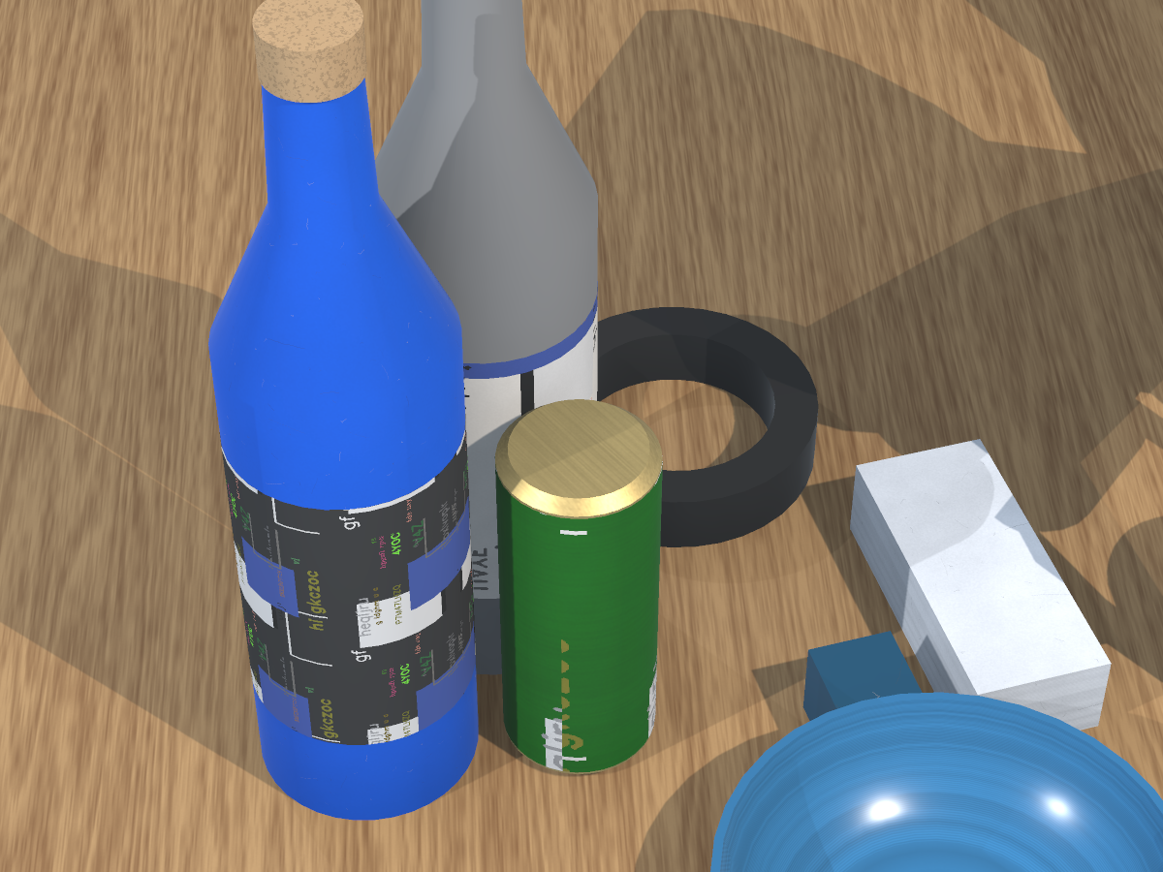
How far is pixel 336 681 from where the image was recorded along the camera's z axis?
2.796 ft

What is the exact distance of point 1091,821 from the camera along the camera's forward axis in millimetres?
876

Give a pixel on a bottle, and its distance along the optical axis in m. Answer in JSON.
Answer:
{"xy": [344, 451], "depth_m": 0.781}

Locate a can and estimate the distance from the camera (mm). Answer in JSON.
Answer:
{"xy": [579, 583], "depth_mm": 844}

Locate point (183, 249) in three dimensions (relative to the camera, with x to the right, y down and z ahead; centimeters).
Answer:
(-16.7, -7.8, 111.8)

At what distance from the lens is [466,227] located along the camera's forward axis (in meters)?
0.81

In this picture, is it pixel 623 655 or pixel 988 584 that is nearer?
pixel 623 655

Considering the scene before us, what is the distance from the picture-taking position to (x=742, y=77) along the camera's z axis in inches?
47.45

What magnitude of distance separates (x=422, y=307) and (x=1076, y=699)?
0.29 meters

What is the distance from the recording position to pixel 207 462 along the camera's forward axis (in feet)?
3.37

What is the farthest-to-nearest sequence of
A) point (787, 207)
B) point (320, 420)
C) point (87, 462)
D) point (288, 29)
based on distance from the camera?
1. point (787, 207)
2. point (87, 462)
3. point (320, 420)
4. point (288, 29)

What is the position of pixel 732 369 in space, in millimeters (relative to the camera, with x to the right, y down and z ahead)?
(59, -26, 1045)

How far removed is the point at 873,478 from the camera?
973 mm

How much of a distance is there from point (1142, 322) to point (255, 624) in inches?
16.46

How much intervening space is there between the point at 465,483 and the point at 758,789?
141 mm

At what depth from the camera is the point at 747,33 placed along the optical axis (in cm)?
123.0

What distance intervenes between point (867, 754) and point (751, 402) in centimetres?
19.8

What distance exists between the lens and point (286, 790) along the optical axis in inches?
35.74

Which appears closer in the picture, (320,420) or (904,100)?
(320,420)
